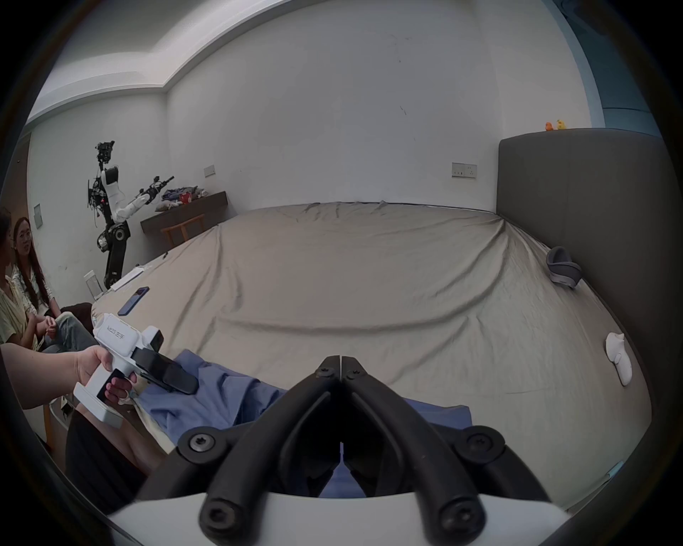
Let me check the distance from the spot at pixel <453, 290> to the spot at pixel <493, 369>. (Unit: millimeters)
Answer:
The distance from the spot at pixel <453, 290> to the spot at pixel <493, 369> is 210mm.
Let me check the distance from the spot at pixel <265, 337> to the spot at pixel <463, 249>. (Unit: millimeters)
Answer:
The distance from the spot at pixel <265, 337> to the spot at pixel <463, 249> is 622mm.
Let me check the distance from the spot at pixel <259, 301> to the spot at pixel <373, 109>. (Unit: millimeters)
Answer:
The distance from the spot at pixel <259, 301> to the spot at pixel <373, 109> is 1342mm.
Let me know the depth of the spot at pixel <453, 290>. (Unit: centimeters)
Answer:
In this image, the depth of the spot at pixel <453, 290> is roughly 40.5cm.
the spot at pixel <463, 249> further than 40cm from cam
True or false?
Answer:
True.
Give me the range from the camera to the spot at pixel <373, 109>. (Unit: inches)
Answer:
Along the camera's viewing axis, the spot at pixel <373, 109> is 40.5in out.
